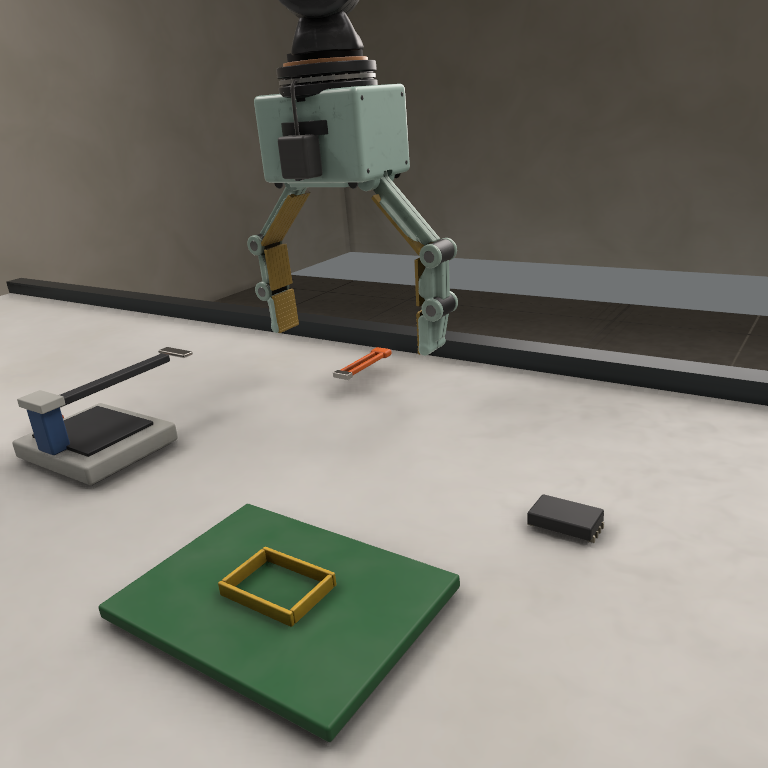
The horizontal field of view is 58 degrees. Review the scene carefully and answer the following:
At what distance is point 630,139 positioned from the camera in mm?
4076

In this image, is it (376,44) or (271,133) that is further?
(376,44)

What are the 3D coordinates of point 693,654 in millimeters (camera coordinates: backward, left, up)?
(-368, -163, -143)

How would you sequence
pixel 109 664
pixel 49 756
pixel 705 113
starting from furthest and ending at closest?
pixel 705 113
pixel 109 664
pixel 49 756

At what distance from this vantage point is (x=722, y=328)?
320.7cm

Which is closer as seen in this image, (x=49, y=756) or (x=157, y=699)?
(x=49, y=756)

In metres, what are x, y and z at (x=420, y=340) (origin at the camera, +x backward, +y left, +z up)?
(-0.658, -0.034, 0.041)

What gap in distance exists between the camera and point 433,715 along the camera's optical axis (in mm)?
345

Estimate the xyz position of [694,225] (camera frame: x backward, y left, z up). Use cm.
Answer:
(-404.9, -180.2, 92.0)

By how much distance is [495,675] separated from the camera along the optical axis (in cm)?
36.6

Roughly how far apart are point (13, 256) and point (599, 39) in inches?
132.20

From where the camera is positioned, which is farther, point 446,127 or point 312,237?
point 312,237

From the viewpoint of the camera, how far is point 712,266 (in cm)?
407.3

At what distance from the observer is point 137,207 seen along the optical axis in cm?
387.4

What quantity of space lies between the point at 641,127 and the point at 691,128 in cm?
27.3

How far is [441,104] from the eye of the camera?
15.276 ft

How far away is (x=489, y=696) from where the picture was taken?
1.159 feet

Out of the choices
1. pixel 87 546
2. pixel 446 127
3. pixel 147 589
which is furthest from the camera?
pixel 446 127

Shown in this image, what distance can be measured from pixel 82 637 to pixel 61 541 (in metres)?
0.12

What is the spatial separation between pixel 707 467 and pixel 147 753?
432 millimetres

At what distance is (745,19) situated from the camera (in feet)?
11.70

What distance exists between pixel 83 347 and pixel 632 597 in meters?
0.81

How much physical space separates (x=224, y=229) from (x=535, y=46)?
86.57 inches
